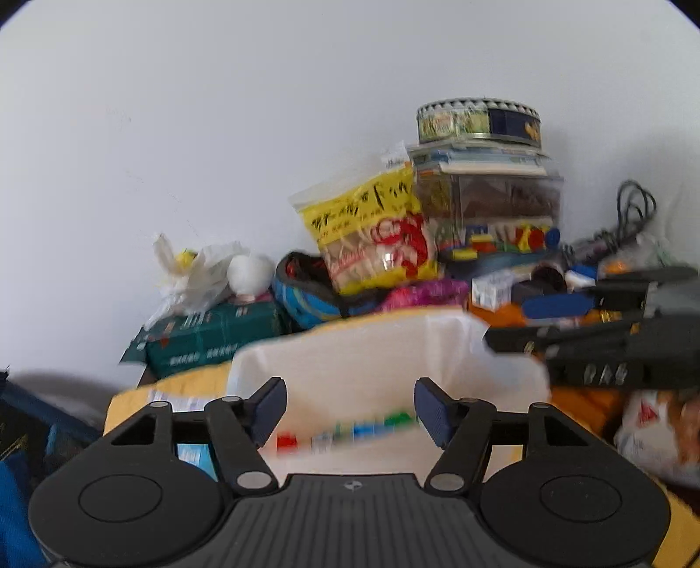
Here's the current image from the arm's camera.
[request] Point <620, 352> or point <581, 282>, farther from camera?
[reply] point <581, 282>
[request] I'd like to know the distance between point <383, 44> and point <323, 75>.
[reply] 16.2 centimeters
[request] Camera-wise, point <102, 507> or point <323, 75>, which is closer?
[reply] point <102, 507>
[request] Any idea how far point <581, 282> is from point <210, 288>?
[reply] 68.0 centimeters
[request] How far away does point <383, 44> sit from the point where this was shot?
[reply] 54.9 centimeters
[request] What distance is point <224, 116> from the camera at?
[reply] 56.5 centimeters
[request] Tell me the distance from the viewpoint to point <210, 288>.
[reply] 61.2 centimeters
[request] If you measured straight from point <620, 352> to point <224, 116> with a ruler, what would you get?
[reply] 73.8 centimeters
